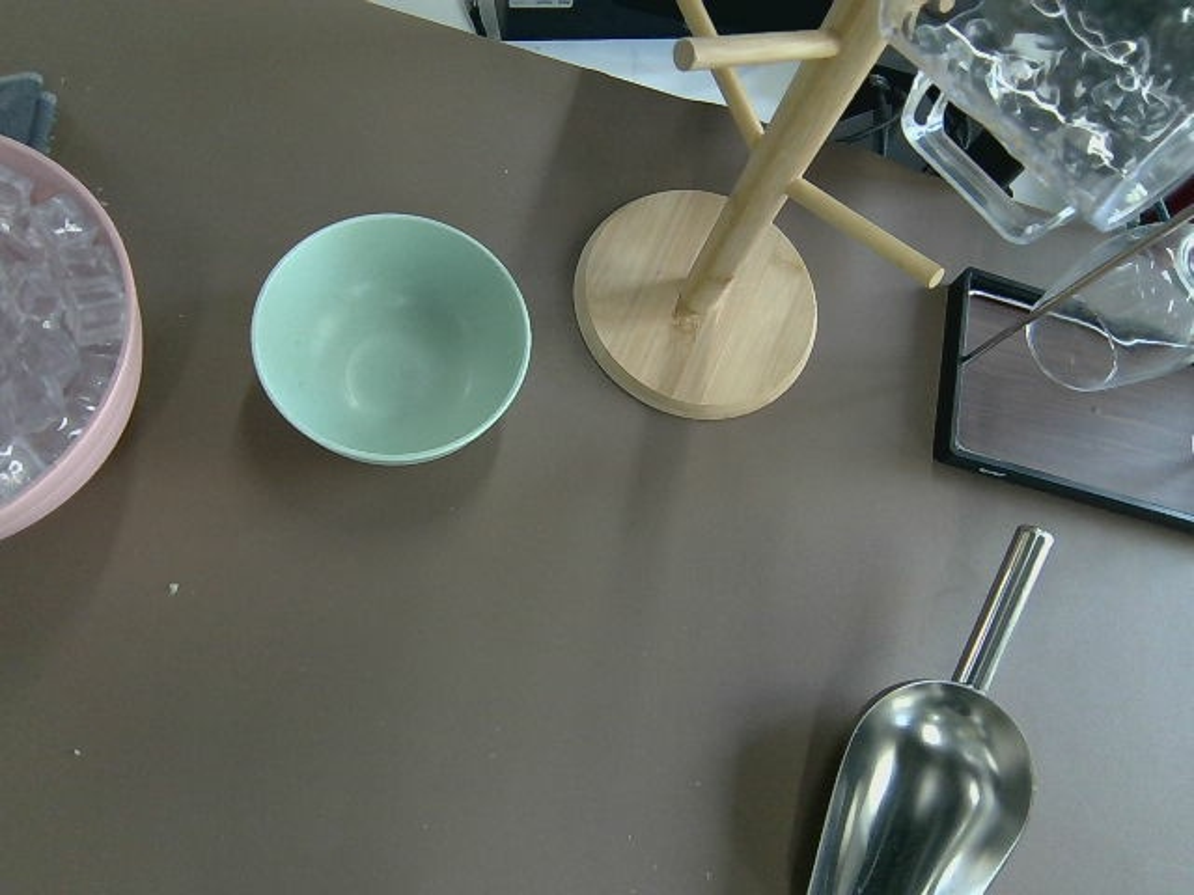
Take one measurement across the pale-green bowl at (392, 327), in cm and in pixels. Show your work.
Real size ≈ 13.3 cm
Opposite edges: (252, 339), (530, 339)
Size in pixels = 530 - 252 = 278 px
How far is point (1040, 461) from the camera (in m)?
0.53
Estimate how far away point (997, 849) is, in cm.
42.2
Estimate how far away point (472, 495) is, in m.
0.47
